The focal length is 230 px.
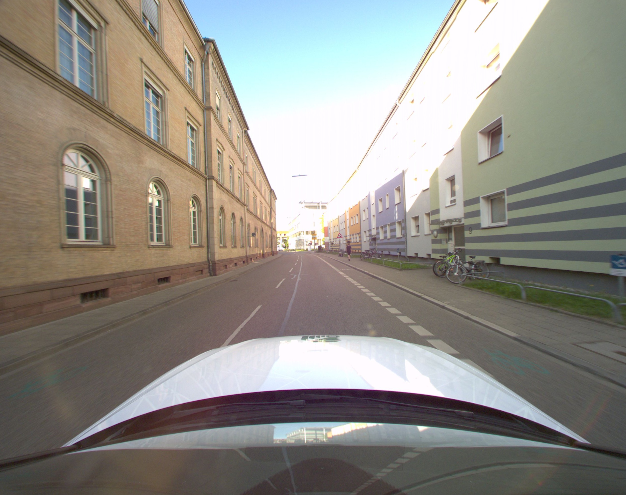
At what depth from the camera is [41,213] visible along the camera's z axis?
5.47 m

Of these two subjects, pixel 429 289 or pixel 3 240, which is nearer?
pixel 3 240

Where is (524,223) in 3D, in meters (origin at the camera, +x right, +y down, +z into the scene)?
(7.07, -0.76, 8.00)

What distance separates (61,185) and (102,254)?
2.06 m

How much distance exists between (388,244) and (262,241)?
22.5 m

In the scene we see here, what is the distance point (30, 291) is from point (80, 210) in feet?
8.33

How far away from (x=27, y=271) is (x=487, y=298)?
11097 mm

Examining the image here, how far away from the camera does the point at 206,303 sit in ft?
24.4

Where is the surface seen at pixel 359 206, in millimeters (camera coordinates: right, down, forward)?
(5997, -5629, 33302)

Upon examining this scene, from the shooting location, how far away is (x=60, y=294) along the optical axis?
571 centimetres

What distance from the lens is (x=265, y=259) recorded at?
104 ft

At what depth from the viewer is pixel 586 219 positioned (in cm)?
621

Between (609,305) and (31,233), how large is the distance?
1168cm

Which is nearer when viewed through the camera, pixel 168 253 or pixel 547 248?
pixel 547 248

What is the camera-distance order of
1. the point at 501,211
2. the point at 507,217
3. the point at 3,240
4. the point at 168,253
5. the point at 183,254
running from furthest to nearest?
the point at 183,254
the point at 168,253
the point at 501,211
the point at 507,217
the point at 3,240

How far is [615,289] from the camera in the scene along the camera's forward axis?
19.1 feet

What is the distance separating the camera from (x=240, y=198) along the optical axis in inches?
885

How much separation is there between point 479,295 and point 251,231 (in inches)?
979

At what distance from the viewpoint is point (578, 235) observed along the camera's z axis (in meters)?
6.38

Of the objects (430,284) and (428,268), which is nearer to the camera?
(430,284)

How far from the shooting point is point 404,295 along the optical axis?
7.64 m

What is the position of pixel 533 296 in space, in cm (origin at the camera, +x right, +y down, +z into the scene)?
(530, 122, 575)

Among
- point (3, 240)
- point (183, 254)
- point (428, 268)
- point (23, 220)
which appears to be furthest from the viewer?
point (428, 268)
